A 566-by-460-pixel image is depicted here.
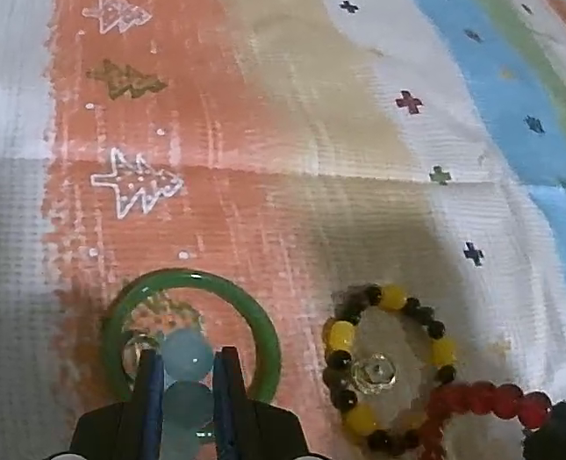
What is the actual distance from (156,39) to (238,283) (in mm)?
163

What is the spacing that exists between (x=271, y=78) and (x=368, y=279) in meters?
0.138

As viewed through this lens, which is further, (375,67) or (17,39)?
(375,67)

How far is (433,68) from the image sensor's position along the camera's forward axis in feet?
1.341

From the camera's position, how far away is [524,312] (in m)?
0.304

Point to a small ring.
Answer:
(137, 351)

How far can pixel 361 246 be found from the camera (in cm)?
28.0

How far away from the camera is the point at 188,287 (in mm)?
228

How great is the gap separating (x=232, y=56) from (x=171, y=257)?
150 mm

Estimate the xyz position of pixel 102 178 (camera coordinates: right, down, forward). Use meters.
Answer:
(-0.082, -0.024, 0.237)

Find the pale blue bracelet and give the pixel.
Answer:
(182,358)

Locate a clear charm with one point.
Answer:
(375, 372)

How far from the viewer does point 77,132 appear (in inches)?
9.60

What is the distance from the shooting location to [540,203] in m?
0.368

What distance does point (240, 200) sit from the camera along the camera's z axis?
264mm

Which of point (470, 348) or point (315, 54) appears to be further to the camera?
point (315, 54)

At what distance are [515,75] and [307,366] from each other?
38.2 cm

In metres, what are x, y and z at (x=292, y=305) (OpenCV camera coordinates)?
(0.005, 0.034, 0.244)

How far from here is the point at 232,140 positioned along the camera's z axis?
281 millimetres

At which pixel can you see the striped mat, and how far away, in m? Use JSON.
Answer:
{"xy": [0, 50], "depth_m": 0.251}

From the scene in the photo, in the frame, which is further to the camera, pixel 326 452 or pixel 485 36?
pixel 485 36
